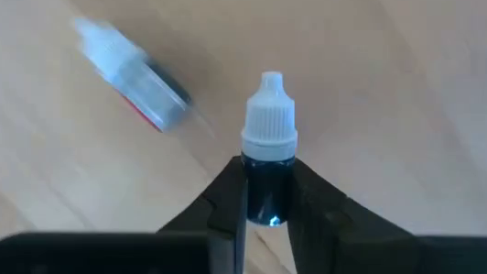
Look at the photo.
3 cm of clearance, enough for the white cap at x=269, y=132? Return a boolean. -> True
Measure longest side of the white cap at x=269, y=132. (Unit: centimeters) No need to be exact. -> 3 cm.
